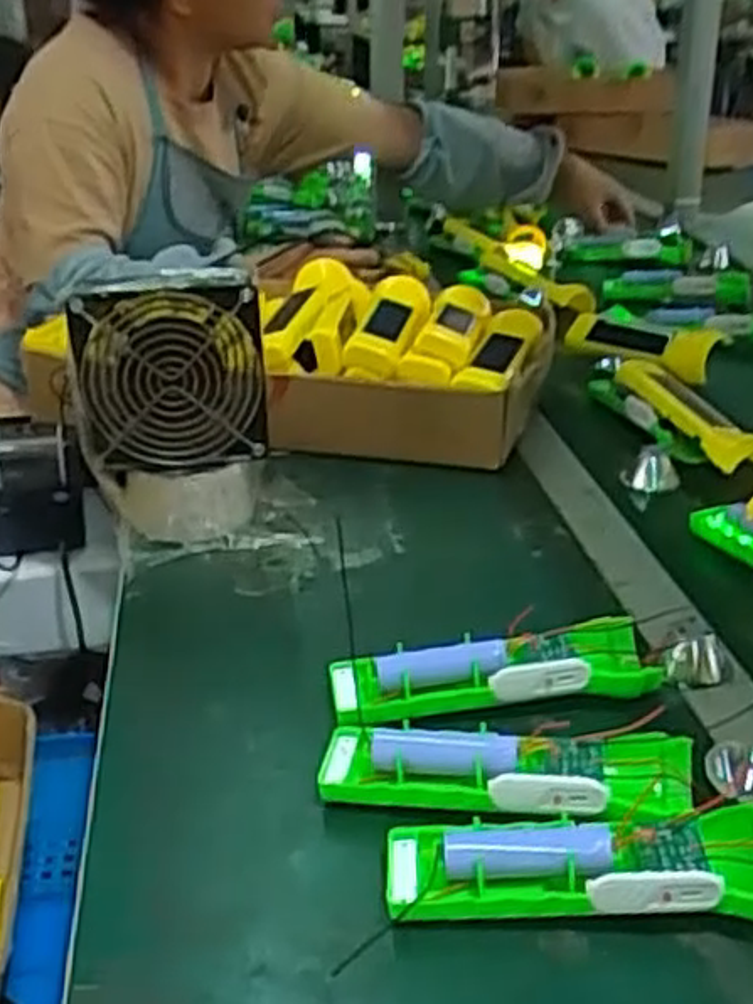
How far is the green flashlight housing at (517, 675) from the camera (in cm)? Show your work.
Edge pixels: (332, 703), (664, 669)
Actual span: about 17.1 cm
Span in pixels = sqrt((664 - 332)^2 + (703 - 669)^2) = 334 px
Focal length: about 1100 px
Depth = focal length * actual span / span in pixels = 1100 * 17.1 / 334 = 56.3 cm
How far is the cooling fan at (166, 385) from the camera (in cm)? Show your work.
Edge pixels: (166, 274), (166, 473)
Actual span: about 12.9 cm
Span in pixels = 473 - 274 = 199 px
Depth = focal length * actual span / span in pixels = 1100 * 12.9 / 199 = 71.3 cm
